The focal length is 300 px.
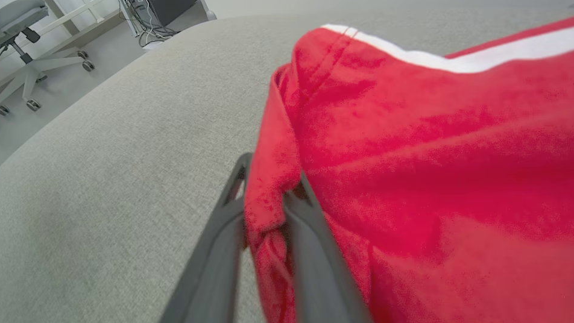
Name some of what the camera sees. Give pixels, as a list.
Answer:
- garment [427,173]

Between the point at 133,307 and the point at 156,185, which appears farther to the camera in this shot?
the point at 156,185

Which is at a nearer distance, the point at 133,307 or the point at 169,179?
the point at 133,307

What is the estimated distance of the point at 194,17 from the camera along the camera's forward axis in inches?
75.24

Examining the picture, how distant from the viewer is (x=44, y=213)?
24.4 centimetres

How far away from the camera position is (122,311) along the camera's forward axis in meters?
0.162

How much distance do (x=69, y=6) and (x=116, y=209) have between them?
11.859 ft

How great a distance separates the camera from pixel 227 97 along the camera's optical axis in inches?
11.25

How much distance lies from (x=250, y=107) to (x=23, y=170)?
0.278 m

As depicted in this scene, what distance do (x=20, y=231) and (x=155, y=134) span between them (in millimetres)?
142

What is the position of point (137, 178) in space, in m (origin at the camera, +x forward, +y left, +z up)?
(0.233, 0.122, -0.013)

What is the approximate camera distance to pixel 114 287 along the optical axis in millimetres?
174

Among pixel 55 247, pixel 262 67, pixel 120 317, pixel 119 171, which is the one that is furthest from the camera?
pixel 262 67

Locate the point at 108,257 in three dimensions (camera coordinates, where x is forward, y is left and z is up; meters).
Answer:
(0.190, 0.118, -0.063)

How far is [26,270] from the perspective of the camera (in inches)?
8.19

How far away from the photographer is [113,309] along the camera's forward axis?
0.541 ft

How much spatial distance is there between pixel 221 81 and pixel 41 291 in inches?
9.33

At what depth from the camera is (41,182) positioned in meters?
0.279
